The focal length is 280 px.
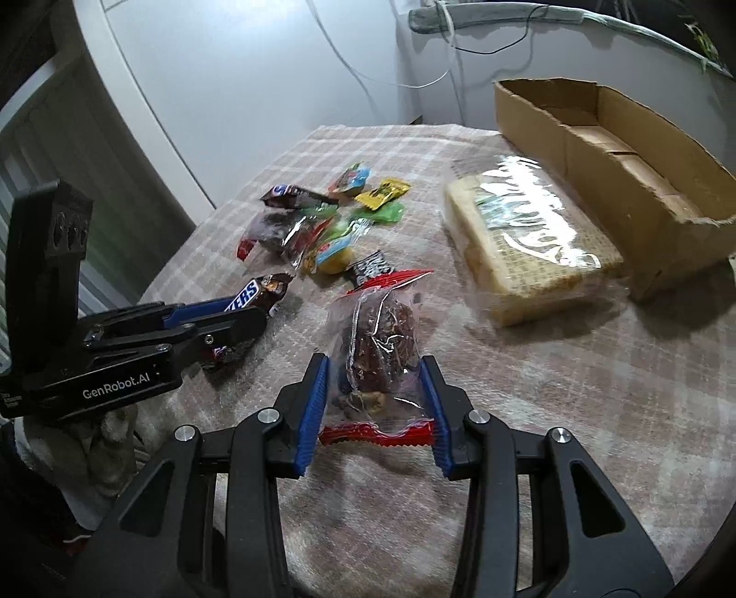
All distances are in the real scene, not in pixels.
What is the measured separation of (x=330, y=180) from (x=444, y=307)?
20.5cm

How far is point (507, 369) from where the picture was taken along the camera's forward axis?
4.72 inches

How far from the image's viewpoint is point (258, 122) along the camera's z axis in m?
0.36

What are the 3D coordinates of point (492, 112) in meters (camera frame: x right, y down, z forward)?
(0.313, -0.457, 0.572)

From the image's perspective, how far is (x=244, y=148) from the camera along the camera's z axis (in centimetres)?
36.6

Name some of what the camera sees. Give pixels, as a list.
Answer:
- cardboard box (611, 152)
- clear snack bag (380, 358)

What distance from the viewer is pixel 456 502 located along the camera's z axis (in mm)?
90

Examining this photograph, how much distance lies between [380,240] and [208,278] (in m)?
0.17

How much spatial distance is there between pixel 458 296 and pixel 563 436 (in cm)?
10.3

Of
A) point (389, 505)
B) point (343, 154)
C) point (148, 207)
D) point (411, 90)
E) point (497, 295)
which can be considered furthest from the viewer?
point (411, 90)

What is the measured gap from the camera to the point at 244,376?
6.32 inches

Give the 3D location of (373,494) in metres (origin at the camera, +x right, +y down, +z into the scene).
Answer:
(0.001, 0.090, 0.101)

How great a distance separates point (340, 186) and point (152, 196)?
36.5 cm

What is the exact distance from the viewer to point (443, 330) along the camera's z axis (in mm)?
144

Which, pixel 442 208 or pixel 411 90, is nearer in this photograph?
pixel 442 208

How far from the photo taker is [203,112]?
0.947 feet

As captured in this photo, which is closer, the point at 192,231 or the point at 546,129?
the point at 546,129

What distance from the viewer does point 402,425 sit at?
88mm
